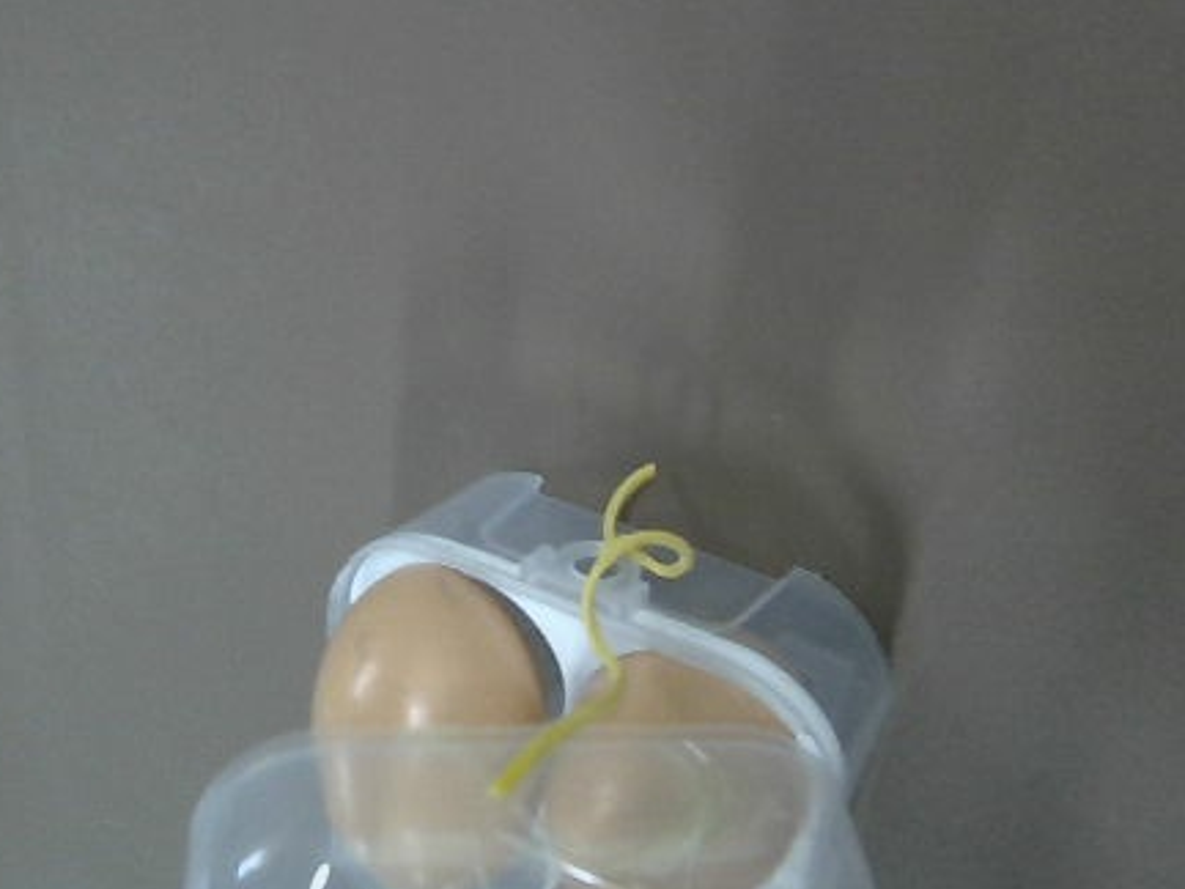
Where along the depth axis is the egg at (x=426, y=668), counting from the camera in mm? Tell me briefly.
The distance between the lens and the egg at (x=426, y=668) is 219 mm.

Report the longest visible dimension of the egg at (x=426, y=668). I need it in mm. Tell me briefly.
The estimated length of the egg at (x=426, y=668) is 55 mm.

